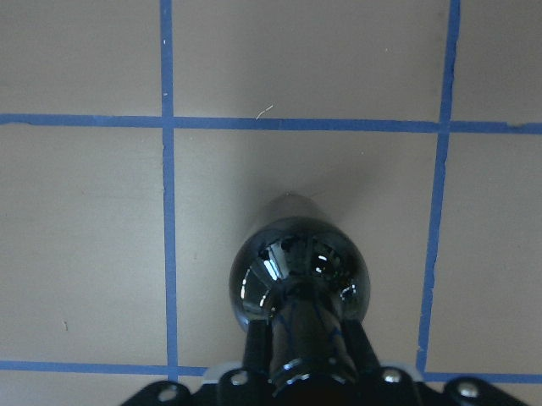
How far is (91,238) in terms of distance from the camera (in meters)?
0.36

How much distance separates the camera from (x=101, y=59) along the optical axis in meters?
0.34

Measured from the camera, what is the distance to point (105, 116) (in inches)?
13.56

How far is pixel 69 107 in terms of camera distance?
34.4cm

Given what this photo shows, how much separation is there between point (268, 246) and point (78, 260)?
9.81 inches

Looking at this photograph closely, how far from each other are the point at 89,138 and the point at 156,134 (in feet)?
0.20

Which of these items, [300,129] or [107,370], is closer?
[300,129]

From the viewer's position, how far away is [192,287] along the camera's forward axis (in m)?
0.37

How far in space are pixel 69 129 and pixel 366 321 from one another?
324 millimetres

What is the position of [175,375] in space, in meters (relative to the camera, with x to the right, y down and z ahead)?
(-0.097, 0.171, 0.386)

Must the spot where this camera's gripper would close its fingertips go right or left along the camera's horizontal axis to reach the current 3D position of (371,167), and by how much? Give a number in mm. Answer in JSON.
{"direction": "right", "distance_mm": 74}

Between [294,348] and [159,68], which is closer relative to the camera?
[294,348]

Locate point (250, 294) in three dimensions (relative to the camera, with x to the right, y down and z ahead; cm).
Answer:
(-1.2, 4.5, 19.2)

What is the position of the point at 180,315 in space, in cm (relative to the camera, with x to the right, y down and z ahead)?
(-9.0, 10.9, 37.5)

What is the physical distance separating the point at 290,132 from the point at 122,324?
243mm

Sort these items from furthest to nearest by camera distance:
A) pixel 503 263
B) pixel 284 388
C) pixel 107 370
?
pixel 107 370 > pixel 503 263 > pixel 284 388

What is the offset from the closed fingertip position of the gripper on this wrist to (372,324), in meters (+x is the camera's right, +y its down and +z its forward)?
(0.081, 0.058, 0.213)

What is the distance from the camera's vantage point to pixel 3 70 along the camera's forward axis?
0.34 m

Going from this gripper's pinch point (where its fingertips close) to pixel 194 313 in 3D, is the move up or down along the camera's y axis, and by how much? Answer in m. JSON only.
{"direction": "down", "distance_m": 0.048}

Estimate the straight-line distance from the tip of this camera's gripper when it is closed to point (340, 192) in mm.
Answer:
209

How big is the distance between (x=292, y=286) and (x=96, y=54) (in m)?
0.28

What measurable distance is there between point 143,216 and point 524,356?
0.39m

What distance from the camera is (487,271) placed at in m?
0.36

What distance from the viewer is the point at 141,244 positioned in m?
0.36

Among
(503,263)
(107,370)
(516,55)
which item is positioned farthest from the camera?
(107,370)

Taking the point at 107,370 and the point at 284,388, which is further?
the point at 107,370

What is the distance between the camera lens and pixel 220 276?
0.37 m
